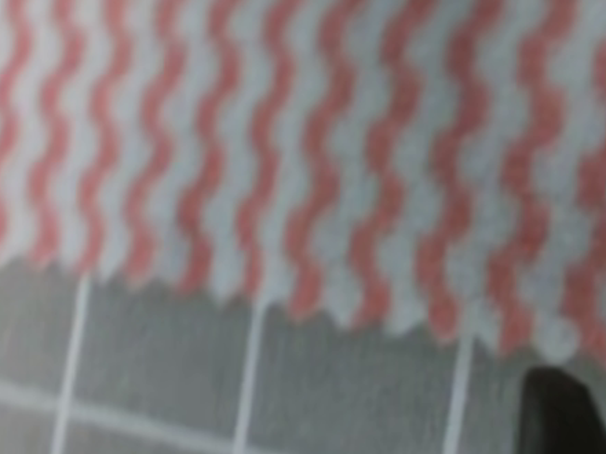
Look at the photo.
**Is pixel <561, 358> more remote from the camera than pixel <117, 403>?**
no

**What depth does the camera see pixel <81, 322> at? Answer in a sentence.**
The photo places pixel <81, 322> at a depth of 211 millimeters.

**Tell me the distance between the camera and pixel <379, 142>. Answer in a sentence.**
Measured from the camera, pixel <379, 142> is 183 millimeters away.

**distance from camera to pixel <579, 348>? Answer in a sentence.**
Pixel <579, 348> has a depth from the camera of 165 millimeters.

